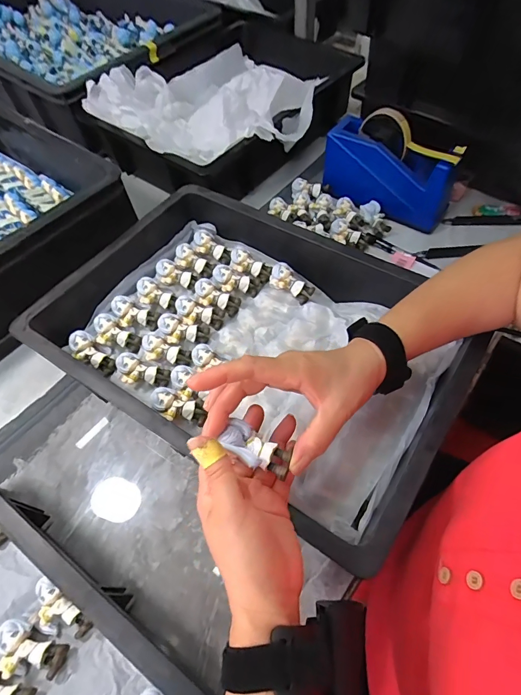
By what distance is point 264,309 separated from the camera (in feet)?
1.597

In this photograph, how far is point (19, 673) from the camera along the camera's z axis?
0.975ft

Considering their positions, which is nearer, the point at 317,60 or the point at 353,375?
the point at 353,375

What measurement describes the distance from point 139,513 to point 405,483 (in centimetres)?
27.3

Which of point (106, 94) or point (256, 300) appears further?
point (106, 94)

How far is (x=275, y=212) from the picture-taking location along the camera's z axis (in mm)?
600

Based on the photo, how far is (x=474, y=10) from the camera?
38.9 centimetres

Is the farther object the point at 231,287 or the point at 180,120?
the point at 180,120

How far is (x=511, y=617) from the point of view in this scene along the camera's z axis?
188mm

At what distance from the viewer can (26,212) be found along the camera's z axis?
0.596 meters

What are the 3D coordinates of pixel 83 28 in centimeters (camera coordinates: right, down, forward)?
(-37.0, -66.5, 88.6)

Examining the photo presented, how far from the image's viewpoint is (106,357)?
45.4cm

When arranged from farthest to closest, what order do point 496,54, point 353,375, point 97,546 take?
point 496,54
point 97,546
point 353,375

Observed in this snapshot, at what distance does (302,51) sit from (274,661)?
2.811ft

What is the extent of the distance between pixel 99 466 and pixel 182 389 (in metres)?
0.132

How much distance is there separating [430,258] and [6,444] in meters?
0.597

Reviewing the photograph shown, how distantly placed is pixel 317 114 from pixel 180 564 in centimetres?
69.5

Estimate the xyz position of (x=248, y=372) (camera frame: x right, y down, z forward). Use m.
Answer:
(-0.007, 0.019, 0.252)

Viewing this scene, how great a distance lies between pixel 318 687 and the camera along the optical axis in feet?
0.600

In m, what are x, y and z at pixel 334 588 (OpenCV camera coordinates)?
(0.071, 0.231, 0.320)

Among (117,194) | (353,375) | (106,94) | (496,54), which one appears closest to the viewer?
(353,375)

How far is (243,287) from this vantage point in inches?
19.75

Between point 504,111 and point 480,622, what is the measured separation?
1.781 feet
